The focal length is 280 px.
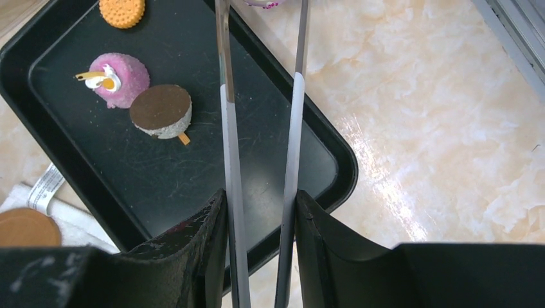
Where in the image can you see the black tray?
(192, 173)

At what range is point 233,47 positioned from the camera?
286 mm

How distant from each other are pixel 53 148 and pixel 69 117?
0.040 metres

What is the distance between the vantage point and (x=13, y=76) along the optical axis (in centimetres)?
29.8

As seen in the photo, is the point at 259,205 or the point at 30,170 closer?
the point at 259,205

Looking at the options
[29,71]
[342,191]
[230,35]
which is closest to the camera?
[342,191]

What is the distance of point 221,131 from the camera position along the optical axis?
28.9cm

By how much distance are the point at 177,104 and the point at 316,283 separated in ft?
0.733

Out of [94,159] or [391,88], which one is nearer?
[391,88]

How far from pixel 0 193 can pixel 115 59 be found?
21.8cm

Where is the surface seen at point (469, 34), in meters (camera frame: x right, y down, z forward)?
(0.188, -0.116, 0.262)

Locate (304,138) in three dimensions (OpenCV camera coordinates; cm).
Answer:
(3.2, -1.8, 28.0)

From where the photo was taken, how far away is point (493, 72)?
0.855 ft

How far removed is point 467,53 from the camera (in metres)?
0.263

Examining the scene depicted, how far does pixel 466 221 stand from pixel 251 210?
21.0 cm

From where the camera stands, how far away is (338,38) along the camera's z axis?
275 millimetres

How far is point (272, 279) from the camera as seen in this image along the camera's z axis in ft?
0.944

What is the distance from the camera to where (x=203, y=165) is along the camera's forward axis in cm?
29.2
